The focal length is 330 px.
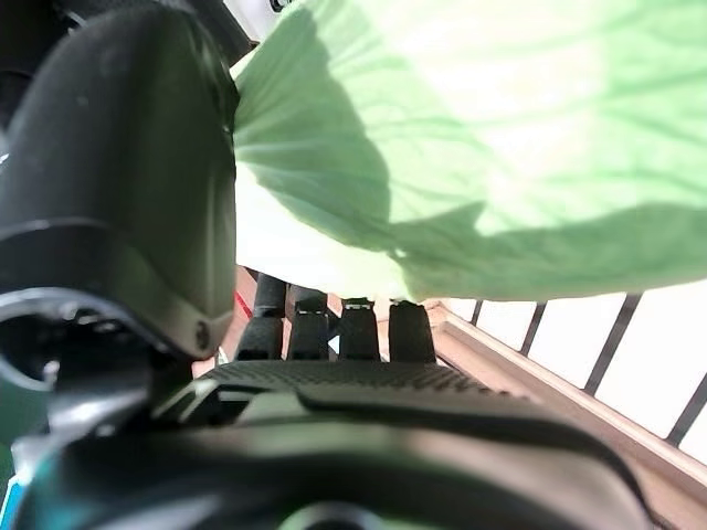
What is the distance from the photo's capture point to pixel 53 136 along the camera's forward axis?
0.05 meters

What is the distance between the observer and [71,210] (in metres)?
0.05

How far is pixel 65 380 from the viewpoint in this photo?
5.3 cm

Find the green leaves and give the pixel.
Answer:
(497, 145)

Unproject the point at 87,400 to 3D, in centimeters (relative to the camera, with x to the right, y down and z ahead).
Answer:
(-3.7, 2.1, 5.2)

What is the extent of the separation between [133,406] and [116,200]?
0.03 meters

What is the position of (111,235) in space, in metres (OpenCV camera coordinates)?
(-0.031, -0.004, 0.049)

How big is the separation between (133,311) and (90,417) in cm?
1.9

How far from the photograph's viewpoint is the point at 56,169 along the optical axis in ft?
0.16

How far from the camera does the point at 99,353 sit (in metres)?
0.05

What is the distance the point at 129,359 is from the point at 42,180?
0.03 metres

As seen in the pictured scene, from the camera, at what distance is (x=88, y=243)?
0.154ft

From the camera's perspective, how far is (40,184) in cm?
4.9

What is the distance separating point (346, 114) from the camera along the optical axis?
0.306 ft

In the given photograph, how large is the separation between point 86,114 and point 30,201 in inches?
0.62
